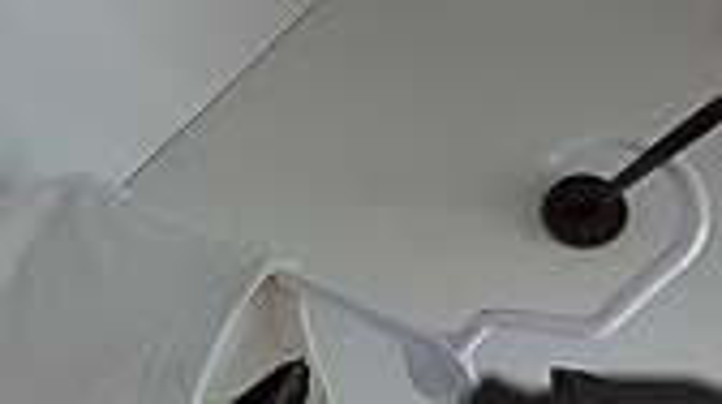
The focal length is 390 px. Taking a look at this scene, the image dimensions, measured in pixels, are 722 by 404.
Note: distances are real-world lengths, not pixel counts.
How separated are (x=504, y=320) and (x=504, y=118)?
0.113 metres

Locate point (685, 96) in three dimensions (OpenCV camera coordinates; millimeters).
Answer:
(181, -64, 210)

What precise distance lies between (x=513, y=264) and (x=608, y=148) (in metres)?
0.082

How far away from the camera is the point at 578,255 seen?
201 millimetres

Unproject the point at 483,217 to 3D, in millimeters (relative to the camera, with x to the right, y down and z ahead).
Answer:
(70, 2, 212)

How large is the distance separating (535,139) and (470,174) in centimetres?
4.0

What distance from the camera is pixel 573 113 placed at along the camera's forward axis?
0.708ft

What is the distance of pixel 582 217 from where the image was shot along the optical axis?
0.199 meters

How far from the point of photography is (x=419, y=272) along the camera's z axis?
0.690 ft

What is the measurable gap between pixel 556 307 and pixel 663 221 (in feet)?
0.238

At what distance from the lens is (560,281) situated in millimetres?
199

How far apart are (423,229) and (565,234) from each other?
0.073 metres

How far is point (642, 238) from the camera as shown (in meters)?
0.199

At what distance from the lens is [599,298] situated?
19.6 centimetres

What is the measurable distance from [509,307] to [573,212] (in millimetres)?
60

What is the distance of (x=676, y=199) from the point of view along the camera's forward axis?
201 millimetres

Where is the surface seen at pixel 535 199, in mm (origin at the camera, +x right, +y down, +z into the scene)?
(98, -7, 210)

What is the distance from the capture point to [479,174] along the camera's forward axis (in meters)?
0.217
